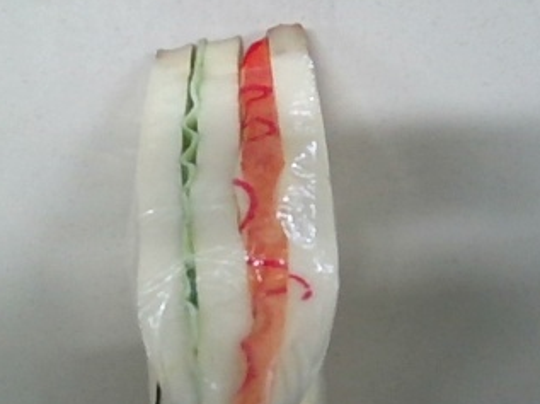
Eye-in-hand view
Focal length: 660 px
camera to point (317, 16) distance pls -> 20.4 cm
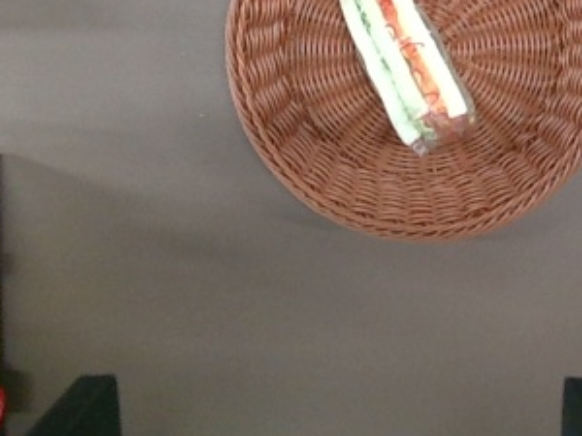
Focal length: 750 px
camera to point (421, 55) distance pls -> 50.1 cm
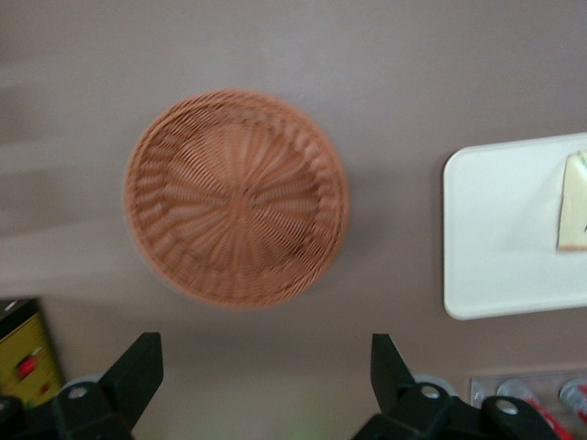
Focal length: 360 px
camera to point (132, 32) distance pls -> 45.4 cm
